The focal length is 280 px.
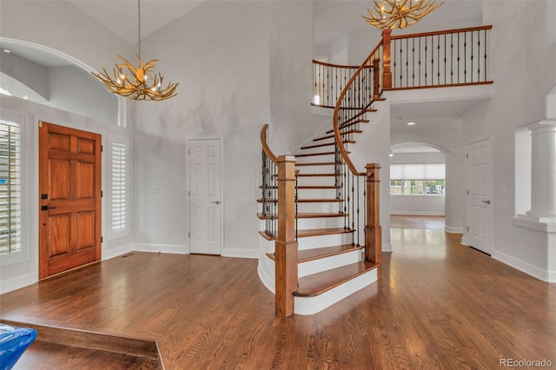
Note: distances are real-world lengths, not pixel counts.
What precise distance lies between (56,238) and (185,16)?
428 cm

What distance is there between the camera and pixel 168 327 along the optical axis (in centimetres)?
240

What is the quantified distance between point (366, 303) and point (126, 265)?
3608 millimetres

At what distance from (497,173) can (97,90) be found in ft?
22.3

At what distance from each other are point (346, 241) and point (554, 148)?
297 cm

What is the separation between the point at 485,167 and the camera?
496 centimetres

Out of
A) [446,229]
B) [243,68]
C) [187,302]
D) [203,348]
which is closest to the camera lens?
[203,348]

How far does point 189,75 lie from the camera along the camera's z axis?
5.11 m

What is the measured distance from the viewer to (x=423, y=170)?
11047 millimetres

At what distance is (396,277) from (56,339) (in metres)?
3.71

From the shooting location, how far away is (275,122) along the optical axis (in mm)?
5008

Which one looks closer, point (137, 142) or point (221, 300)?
point (221, 300)

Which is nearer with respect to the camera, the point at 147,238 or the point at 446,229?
the point at 147,238

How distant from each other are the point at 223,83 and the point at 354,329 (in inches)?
170

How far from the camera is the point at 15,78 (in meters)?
3.52

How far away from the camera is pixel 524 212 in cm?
411

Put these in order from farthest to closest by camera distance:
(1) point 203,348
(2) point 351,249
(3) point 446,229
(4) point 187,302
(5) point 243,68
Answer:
(3) point 446,229 > (5) point 243,68 > (2) point 351,249 > (4) point 187,302 > (1) point 203,348

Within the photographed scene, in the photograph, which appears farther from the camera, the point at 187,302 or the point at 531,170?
the point at 531,170

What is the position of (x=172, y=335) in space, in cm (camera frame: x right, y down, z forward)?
(-86, 123, 228)

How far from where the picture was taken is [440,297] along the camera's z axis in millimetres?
2994

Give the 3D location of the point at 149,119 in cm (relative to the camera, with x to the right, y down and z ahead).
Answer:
(-243, -124, 526)

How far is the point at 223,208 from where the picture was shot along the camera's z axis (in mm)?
4898

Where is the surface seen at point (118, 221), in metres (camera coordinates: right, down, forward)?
(-2.87, 0.66, 5.00)
